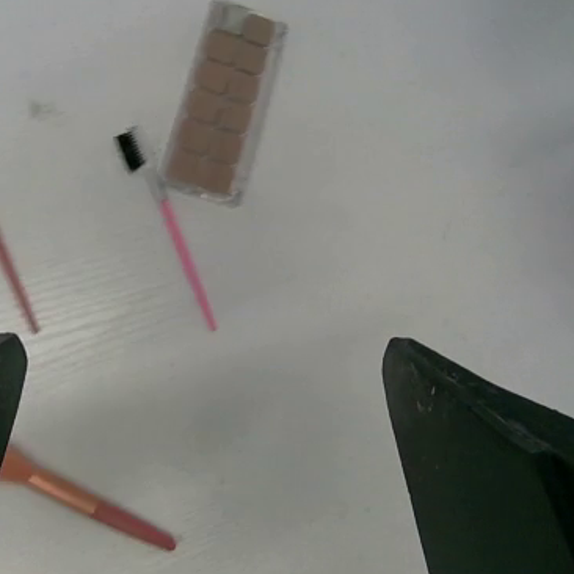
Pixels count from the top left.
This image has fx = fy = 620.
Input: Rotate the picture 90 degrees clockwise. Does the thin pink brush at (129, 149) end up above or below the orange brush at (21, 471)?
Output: Below.
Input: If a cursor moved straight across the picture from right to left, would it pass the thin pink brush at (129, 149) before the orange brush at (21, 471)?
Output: Yes.
